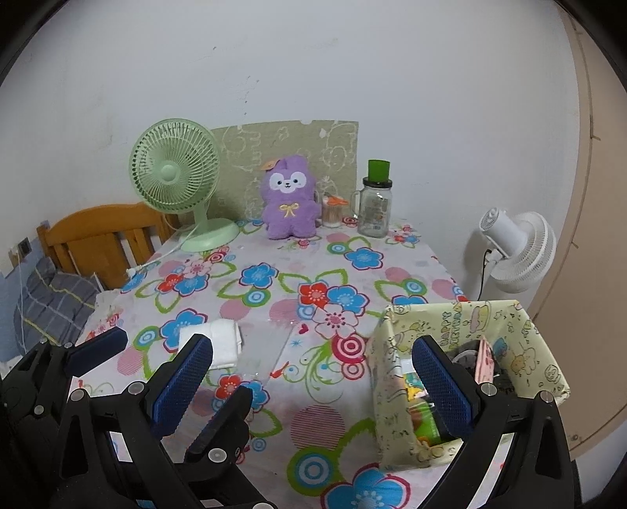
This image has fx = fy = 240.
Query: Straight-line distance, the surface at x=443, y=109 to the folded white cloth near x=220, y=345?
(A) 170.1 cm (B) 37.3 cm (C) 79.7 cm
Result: (C) 79.7 cm
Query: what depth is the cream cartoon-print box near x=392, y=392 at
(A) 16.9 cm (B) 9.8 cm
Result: (A) 16.9 cm
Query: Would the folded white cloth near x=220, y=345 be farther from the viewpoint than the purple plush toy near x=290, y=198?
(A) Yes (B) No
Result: (B) No
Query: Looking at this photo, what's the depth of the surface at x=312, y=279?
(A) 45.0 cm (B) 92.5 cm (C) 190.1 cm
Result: (A) 45.0 cm
